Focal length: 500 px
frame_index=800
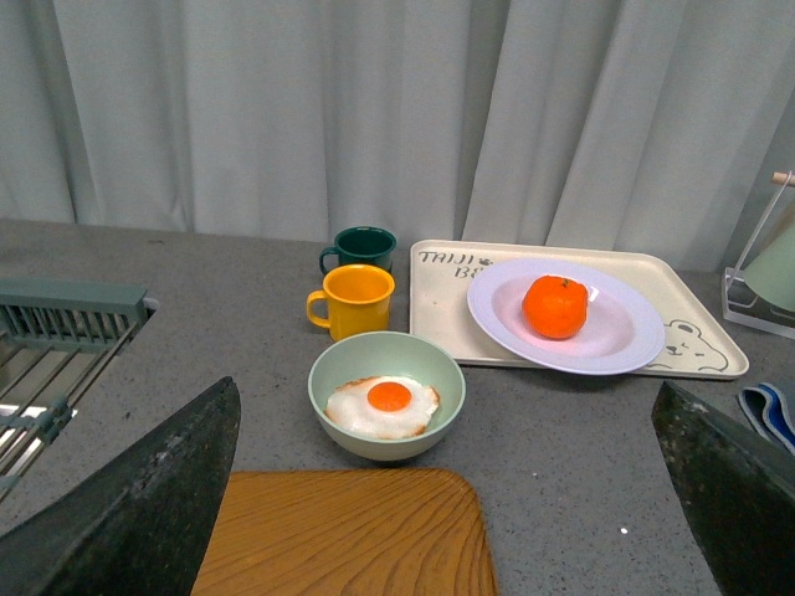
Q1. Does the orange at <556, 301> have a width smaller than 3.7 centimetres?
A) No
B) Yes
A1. A)

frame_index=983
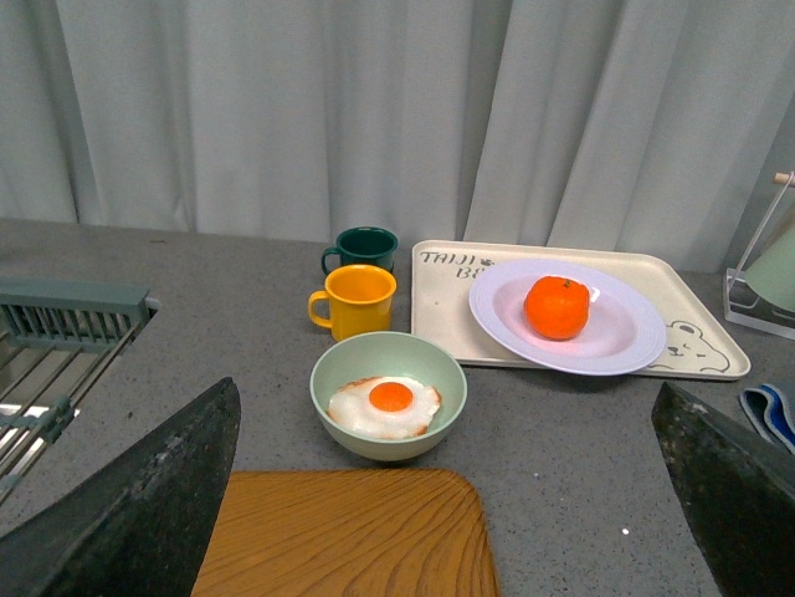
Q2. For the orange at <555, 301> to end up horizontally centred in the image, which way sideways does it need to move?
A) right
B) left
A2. B)

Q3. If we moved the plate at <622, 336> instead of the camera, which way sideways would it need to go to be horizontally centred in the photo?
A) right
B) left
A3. B)

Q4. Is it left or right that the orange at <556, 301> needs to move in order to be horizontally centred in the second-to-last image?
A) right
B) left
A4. B)

